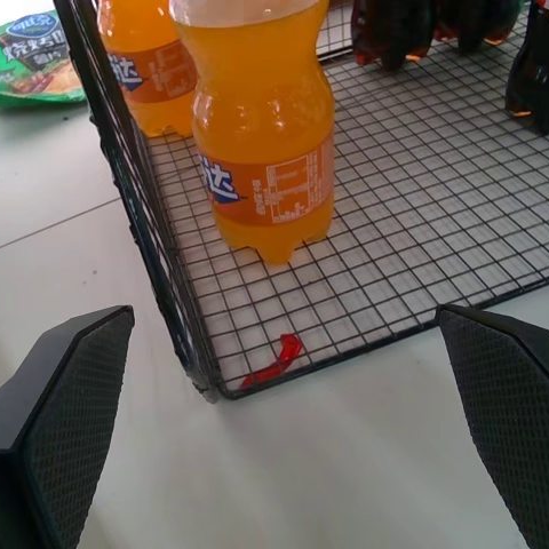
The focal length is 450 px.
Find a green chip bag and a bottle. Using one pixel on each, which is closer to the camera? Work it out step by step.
Green chip bag: at (21, 62), depth ≈ 40.8 cm
Bottle: at (262, 105), depth ≈ 17.3 cm
Comparison: 17.3 < 40.8
Closer to the camera: bottle
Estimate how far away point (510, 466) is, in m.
0.08
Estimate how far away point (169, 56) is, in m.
0.28
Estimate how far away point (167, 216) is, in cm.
27.1
